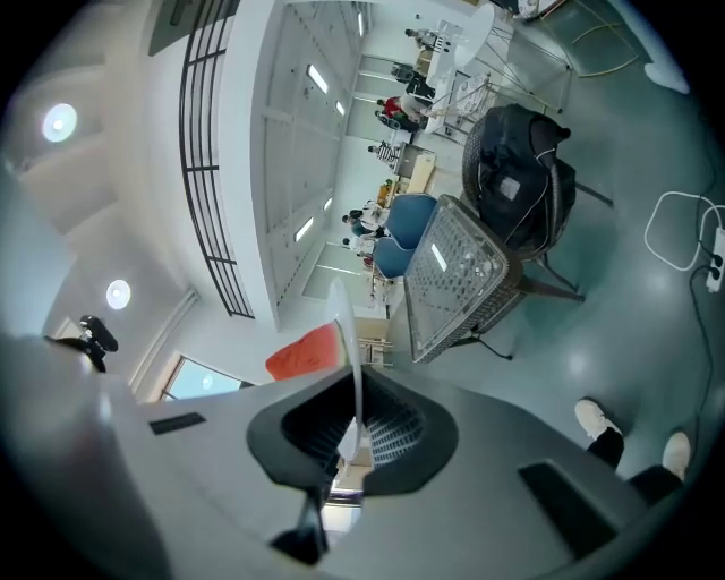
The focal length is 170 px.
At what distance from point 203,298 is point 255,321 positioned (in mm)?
1596

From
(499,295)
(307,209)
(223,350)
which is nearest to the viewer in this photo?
(499,295)

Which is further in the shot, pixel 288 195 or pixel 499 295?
pixel 288 195

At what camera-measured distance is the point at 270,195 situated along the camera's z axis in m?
2.502

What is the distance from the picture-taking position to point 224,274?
274.2cm

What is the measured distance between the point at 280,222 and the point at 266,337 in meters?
2.511

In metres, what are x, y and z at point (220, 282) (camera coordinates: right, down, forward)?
(-2.873, -0.072, 2.872)

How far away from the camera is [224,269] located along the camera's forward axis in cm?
264.8

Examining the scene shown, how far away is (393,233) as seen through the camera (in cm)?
130.8

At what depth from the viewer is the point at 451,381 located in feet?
4.257

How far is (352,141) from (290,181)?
3.806 meters

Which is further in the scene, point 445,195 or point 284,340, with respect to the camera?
point 284,340

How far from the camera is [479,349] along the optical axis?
1079 mm

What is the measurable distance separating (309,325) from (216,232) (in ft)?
9.149

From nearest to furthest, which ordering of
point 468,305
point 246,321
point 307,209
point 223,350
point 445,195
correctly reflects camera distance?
point 468,305, point 445,195, point 223,350, point 246,321, point 307,209

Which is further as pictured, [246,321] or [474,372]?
[246,321]

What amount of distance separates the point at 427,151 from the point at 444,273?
4.021 metres

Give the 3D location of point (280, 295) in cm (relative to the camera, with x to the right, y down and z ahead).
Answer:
(-213.5, 23.3, 419.6)

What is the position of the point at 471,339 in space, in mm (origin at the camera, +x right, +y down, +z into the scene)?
(568, 276, 775)

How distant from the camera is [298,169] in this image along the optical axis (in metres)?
3.205

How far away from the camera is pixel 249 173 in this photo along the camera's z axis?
1499 mm

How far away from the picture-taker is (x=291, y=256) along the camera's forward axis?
14.415 ft

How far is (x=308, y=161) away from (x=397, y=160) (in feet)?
7.059
